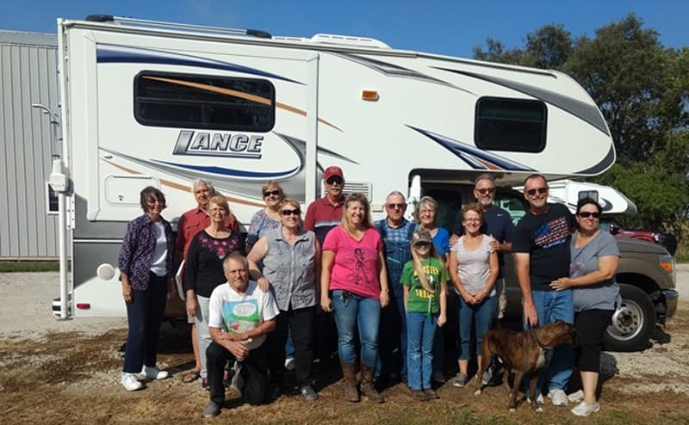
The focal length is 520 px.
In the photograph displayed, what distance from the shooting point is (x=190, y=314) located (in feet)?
13.6

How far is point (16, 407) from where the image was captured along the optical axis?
13.4ft

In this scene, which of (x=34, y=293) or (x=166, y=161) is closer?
(x=166, y=161)

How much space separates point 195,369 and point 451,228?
297 centimetres

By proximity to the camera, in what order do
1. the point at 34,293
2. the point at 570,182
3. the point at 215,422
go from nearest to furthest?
the point at 215,422
the point at 570,182
the point at 34,293

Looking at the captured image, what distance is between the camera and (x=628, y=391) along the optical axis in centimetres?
457

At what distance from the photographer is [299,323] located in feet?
13.4

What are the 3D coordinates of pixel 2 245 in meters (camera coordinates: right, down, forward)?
(-9.03, 0.87, 13.64)

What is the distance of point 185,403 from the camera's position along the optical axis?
414cm

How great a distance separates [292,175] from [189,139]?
101 centimetres

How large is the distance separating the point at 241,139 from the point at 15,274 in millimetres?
9428

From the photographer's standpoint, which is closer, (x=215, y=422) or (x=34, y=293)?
(x=215, y=422)

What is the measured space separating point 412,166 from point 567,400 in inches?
99.7

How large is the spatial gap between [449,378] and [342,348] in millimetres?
1260

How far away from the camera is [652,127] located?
2642cm

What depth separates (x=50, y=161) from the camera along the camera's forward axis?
45.7 ft

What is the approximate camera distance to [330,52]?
516 cm

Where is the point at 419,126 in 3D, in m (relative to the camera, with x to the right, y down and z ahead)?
(0.77, -0.89, 5.30)

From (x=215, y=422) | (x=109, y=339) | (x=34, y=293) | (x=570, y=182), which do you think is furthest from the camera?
(x=34, y=293)

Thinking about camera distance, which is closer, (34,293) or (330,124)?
(330,124)

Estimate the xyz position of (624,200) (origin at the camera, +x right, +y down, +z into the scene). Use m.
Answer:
(4.06, -0.17, 7.48)

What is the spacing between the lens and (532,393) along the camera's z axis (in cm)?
407

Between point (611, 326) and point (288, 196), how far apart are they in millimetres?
3862
